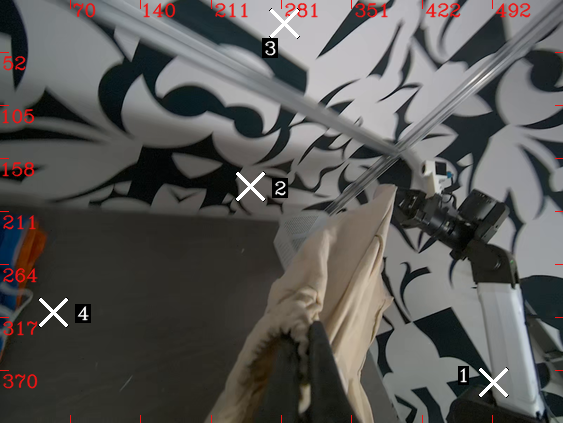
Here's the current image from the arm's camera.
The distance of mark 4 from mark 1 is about 74.2 cm.
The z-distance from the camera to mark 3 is 37.5 cm.
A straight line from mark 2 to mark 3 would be 42.4 cm long.
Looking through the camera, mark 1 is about 36.9 cm away.
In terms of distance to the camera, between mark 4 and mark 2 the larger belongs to mark 2.
